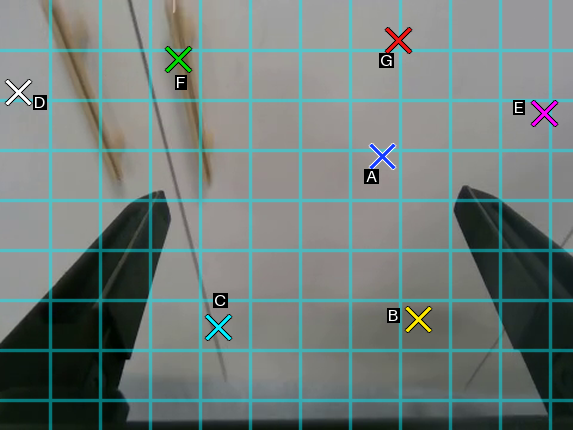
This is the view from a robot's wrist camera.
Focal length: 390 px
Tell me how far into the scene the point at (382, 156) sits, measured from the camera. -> approx. 32.1 cm
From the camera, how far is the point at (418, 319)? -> approx. 49.7 cm
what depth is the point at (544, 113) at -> approx. 29.2 cm
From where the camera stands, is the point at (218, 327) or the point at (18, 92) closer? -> the point at (18, 92)
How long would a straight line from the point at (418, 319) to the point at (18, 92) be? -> approx. 48.5 cm
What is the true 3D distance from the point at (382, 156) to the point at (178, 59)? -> approx. 17.4 cm
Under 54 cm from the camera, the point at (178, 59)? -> yes
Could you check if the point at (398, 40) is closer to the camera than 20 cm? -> no
